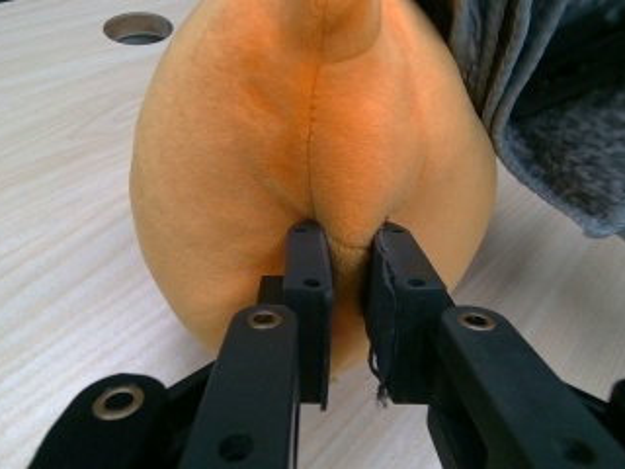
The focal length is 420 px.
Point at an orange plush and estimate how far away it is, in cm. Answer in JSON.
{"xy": [309, 122], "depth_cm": 8.8}
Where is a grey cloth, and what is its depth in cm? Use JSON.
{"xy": [614, 153], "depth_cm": 12.8}
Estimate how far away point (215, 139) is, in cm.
9.0
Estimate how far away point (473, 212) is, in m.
0.127
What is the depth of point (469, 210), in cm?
12.4
